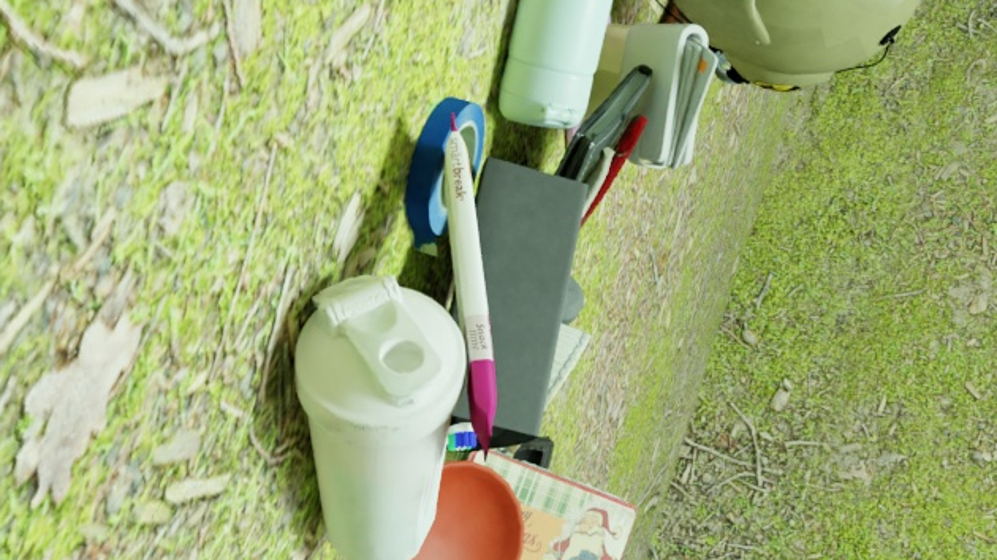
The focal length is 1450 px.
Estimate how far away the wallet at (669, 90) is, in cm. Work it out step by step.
Edges: (677, 24), (648, 166)
Real size ≈ 11.7 cm
Size in pixels = √((677 - 648)² + (166 - 24)²) = 145 px
Depth = focal length · real size / size in pixels = 1450 · 11.7 / 145 = 117.0 cm
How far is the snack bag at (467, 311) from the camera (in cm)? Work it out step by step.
Edges: (452, 131), (489, 448)
Real size ≈ 18.8 cm
Size in pixels = √((489 - 452)² + (448 - 131)²) = 319 px
Depth = focal length · real size / size in pixels = 1450 · 18.8 / 319 = 85.5 cm
